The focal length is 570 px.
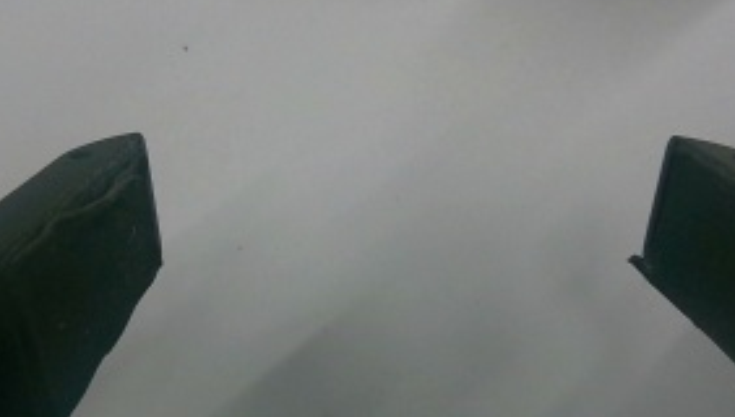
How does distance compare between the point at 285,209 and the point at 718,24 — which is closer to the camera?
the point at 285,209

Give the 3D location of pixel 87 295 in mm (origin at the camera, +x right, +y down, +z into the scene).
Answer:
(-38, 12, 76)

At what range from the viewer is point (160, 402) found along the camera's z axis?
118mm

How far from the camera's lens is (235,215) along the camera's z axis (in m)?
0.14

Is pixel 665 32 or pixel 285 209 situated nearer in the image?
pixel 285 209

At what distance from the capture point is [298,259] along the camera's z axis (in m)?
0.14

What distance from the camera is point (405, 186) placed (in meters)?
0.14

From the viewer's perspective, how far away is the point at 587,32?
16.9 centimetres

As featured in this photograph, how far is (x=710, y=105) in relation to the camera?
15.0 cm

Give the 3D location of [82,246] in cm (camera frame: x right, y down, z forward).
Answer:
(-3.8, 0.5, 7.4)

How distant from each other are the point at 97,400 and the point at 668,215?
115 mm

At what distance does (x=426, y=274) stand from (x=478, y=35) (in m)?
0.08

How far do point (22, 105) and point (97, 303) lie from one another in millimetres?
124

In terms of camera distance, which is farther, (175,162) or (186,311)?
(175,162)

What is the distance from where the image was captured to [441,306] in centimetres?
12.5

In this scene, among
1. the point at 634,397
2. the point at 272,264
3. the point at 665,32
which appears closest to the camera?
the point at 634,397

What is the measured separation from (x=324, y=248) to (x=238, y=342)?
2.9 centimetres

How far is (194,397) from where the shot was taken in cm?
11.8

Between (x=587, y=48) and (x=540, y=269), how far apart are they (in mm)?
76

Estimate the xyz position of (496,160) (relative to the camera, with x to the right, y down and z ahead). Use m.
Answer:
(0.033, -0.013, 0.146)

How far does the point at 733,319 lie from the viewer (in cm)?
7.9

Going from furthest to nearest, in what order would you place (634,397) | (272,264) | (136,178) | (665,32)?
(665,32)
(272,264)
(634,397)
(136,178)

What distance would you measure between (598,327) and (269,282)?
73mm
